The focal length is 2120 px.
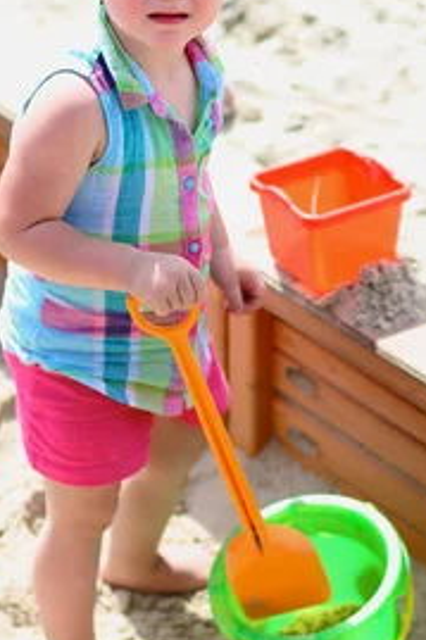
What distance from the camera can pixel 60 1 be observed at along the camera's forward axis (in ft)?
10.7

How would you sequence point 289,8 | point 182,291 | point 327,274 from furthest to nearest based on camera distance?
point 289,8
point 327,274
point 182,291

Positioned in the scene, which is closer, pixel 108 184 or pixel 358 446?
pixel 108 184

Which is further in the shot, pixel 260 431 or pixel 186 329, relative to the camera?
pixel 260 431

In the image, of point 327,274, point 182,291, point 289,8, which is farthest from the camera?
point 289,8

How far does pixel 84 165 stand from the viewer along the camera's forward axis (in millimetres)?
2108

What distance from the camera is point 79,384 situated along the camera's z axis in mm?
2254

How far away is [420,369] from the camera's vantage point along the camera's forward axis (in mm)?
2367

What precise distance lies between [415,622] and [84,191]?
71 cm

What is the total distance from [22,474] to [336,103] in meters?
0.74

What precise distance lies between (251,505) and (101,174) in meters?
0.41

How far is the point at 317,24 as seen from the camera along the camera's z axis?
3217 mm

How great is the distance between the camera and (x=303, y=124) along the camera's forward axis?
9.84 ft

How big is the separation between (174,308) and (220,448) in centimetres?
23

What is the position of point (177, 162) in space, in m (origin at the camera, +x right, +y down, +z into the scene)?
(-0.04, -0.16, 2.18)

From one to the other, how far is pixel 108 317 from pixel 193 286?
0.19m

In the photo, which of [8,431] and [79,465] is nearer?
[79,465]

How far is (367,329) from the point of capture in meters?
2.43

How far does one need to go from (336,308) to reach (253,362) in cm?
20

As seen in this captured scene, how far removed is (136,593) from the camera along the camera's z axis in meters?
2.59

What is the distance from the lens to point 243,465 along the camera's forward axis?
2.74 meters

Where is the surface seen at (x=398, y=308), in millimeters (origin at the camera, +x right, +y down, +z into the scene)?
(215, -14, 2450)

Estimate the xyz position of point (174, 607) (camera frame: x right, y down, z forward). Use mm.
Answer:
(-46, 350, 2580)
